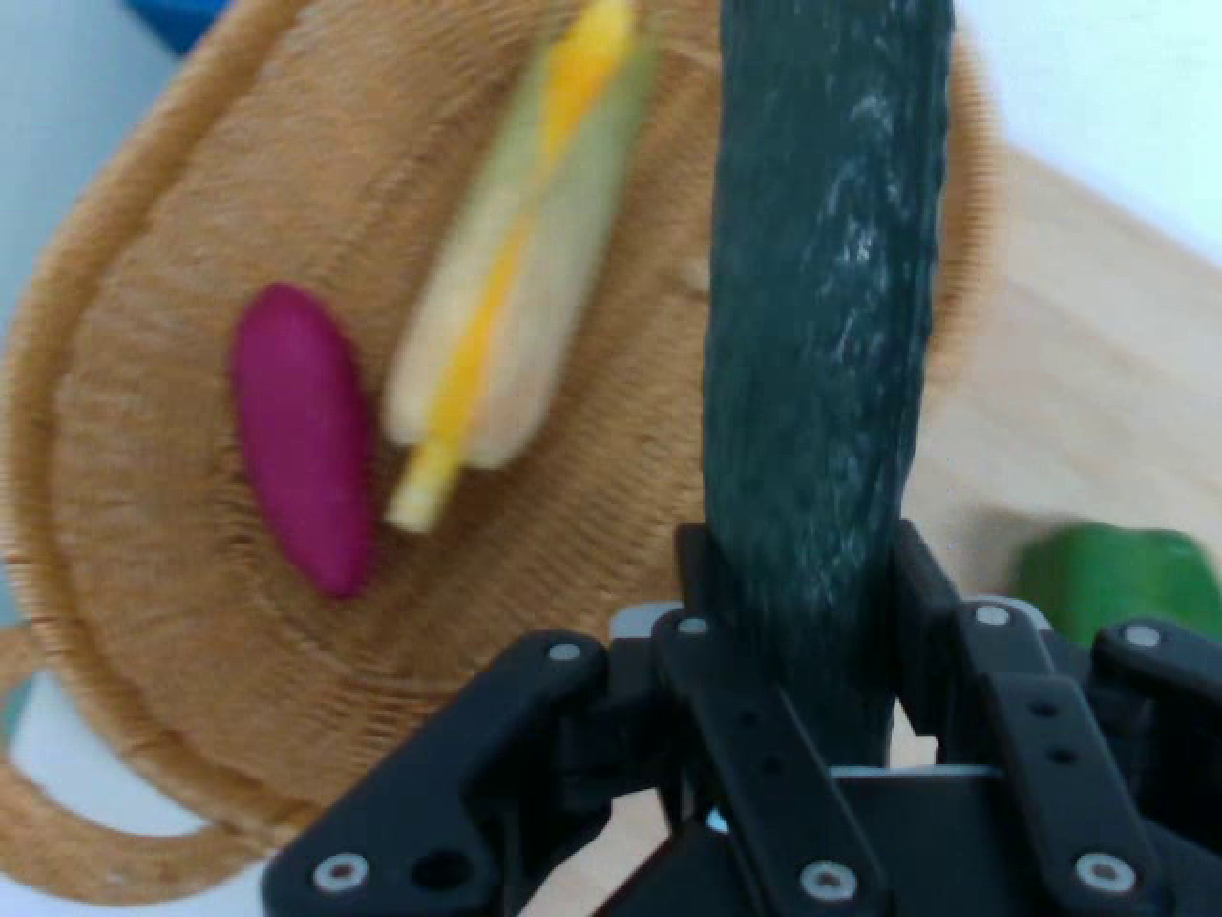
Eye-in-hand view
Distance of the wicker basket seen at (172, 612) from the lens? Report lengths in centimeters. I'd say 41 cm.
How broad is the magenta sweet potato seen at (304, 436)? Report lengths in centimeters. 5 cm wide.
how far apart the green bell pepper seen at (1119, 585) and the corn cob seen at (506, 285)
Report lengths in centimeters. Just about 21 cm.
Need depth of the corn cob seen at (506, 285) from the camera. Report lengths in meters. Estimated at 0.37 m.
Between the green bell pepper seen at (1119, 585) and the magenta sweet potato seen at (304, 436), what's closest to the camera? The green bell pepper is closer.
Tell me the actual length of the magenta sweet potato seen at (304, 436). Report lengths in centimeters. Estimated 11 cm.
